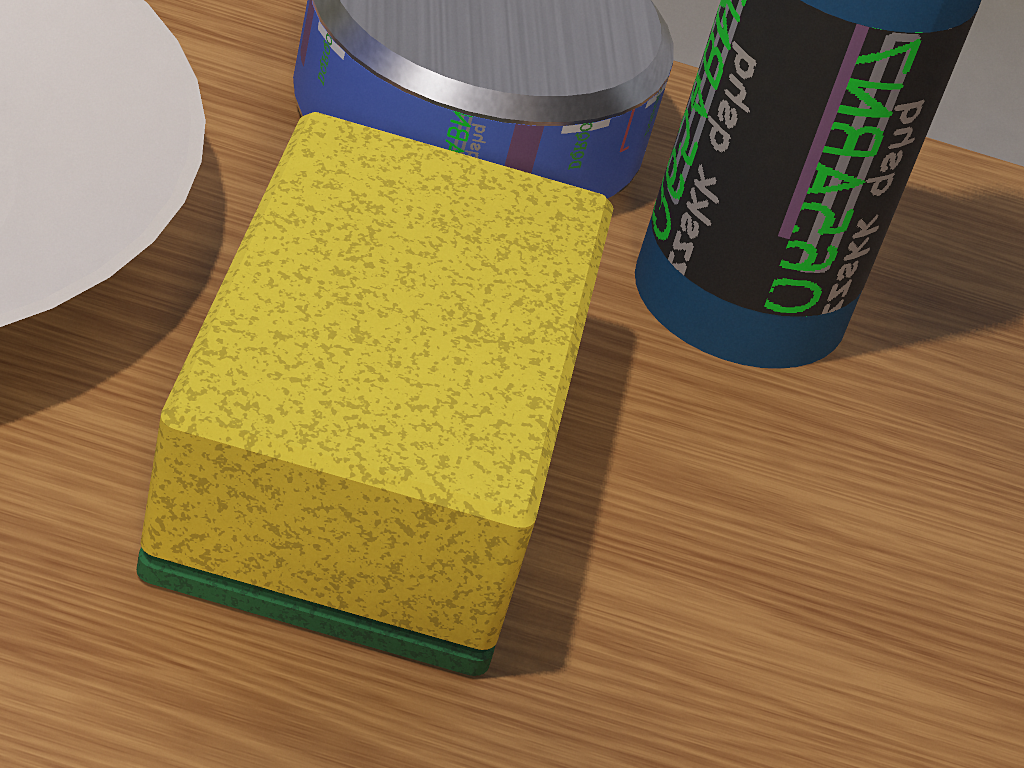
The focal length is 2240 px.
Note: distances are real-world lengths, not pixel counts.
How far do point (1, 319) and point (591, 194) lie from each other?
0.12 m

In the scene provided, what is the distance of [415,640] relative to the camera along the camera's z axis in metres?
0.40

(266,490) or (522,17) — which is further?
(522,17)

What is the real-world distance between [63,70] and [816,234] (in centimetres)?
16.8

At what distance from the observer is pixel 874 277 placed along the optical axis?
523 millimetres

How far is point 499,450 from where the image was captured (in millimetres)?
387

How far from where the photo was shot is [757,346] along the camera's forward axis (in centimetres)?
48.4

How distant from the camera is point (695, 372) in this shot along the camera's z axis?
1.581 ft

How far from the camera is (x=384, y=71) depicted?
0.48 meters

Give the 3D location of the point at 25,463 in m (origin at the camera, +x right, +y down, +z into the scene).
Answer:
(-0.091, 0.015, 0.418)

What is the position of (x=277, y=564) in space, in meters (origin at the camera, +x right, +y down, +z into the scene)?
(-0.041, 0.032, 0.392)

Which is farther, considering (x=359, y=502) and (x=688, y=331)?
(x=688, y=331)

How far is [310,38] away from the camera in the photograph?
1.656ft

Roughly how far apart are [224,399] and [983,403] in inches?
7.52

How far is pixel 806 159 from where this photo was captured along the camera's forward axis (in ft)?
1.48

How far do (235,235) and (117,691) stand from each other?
0.13 metres

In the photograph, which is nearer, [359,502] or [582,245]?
[359,502]

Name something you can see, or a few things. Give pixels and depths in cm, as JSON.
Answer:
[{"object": "sponge", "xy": [377, 395], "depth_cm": 39.1}]
